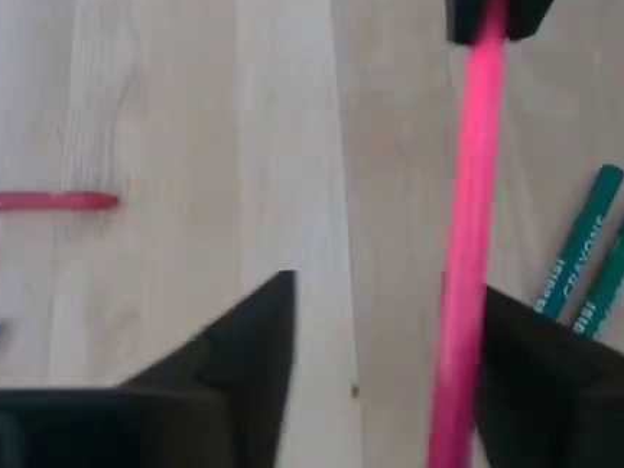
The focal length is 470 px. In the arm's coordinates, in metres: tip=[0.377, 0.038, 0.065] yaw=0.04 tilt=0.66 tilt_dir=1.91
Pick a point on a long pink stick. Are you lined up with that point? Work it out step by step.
Long pink stick: pixel (474, 187)
Going straight down, the gripper lands at: (398, 313)
Error right in the picture ≈ 0.023 m
Error up in the picture ≈ 0.015 m
Picture right, in the arm's axes = (cos(yaw), sin(yaw)) = (cos(0.04), sin(0.04)) = (0.999, 0.040)
Picture up, in the arm's axes = (-sin(yaw), cos(yaw)) = (-0.040, 0.999)
Move = error right · picture right + error up · picture up = 0.023 · (0.999, 0.040) + 0.015 · (-0.040, 0.999) = (0.022, 0.016) m
Target = tip + move = (0.377, 0.038) + (0.022, 0.016) = (0.399, 0.054) m
Distance to move = √(0.022² + 0.016²) = 0.027 m
Lined up (within 0.02 m)? 0.027 ≥ 0.02, so no
